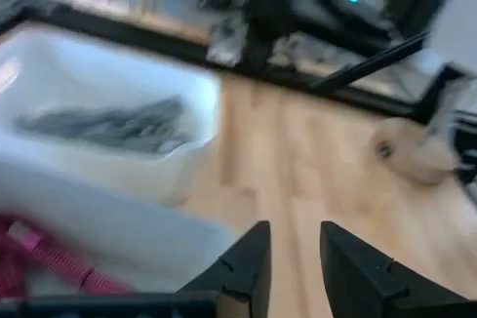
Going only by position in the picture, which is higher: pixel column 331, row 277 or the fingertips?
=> the fingertips
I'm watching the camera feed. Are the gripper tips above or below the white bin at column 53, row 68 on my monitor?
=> below
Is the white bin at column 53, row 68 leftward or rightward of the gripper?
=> left
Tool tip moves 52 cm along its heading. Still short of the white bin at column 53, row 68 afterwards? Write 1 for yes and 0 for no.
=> 0
